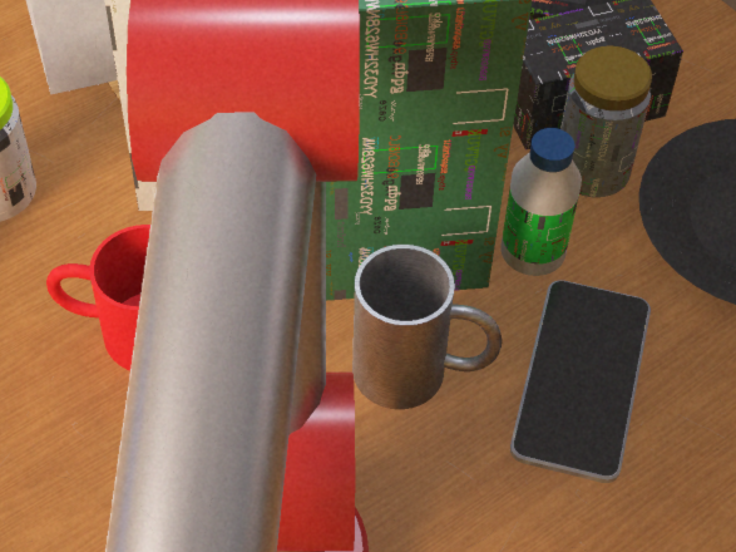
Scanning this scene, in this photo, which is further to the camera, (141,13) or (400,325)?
(400,325)

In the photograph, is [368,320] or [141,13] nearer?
[141,13]

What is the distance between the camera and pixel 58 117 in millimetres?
1201

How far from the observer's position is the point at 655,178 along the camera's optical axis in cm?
115.8

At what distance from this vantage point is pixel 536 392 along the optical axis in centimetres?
104.5

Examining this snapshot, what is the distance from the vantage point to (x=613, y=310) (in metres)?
1.089

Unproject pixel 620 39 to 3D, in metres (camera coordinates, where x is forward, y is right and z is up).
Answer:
(1.159, 0.197, 0.185)

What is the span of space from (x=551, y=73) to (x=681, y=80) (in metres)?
0.160

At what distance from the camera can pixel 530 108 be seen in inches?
45.39

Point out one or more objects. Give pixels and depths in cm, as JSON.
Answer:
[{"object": "mug", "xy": [416, 348], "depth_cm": 98.2}, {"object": "jar", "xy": [607, 117], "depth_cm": 108.3}]

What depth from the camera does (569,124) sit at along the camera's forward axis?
1.113 m

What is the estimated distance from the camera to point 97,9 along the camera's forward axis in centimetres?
115.7

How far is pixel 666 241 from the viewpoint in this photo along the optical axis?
1.122 m

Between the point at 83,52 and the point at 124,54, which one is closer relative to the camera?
the point at 124,54

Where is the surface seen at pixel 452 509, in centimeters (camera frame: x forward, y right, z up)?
(99.8, 5.7, -15.8)

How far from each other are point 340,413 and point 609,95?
0.382 meters

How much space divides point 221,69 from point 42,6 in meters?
0.493

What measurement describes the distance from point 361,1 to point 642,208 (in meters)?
0.362
